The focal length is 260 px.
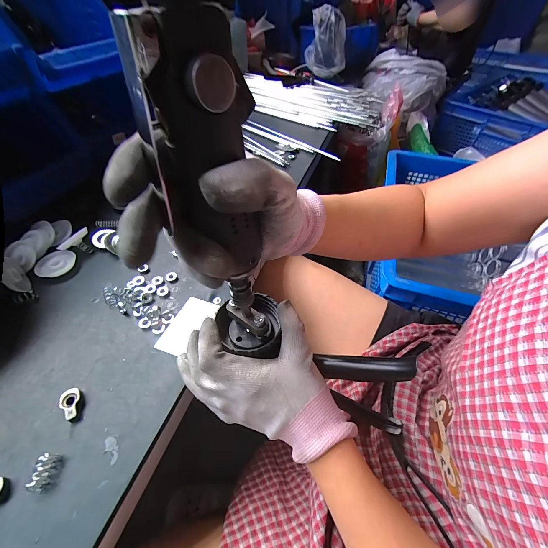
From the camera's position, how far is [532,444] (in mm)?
144

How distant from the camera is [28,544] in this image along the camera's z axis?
0.192m

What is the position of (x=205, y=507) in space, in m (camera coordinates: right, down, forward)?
(-0.149, 0.508, 0.571)

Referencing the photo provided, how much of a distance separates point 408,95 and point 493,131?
378 millimetres

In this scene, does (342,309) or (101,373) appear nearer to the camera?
(101,373)

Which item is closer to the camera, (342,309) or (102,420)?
(102,420)

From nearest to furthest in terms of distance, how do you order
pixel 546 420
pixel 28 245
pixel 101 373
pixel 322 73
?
1. pixel 546 420
2. pixel 101 373
3. pixel 28 245
4. pixel 322 73

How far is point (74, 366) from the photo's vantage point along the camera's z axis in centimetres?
28.0

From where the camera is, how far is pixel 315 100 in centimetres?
85.8

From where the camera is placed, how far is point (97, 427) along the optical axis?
0.795ft

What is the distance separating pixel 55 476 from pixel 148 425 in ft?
0.246

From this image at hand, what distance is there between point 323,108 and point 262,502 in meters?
0.935

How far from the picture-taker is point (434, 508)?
232 millimetres

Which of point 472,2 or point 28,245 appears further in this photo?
point 472,2

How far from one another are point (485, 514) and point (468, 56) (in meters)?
1.738

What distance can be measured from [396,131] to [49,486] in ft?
4.556

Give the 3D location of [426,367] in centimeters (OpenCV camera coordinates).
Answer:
(18.4, 11.3, 31.8)

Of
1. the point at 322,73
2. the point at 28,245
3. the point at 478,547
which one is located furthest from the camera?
the point at 322,73

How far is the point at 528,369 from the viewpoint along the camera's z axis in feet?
0.505

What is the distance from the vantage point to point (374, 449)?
1.020ft

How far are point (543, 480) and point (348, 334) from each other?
28.0 centimetres

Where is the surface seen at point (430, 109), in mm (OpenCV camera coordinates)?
(644, -679, 1081)

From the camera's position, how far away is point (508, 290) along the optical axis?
0.659 feet
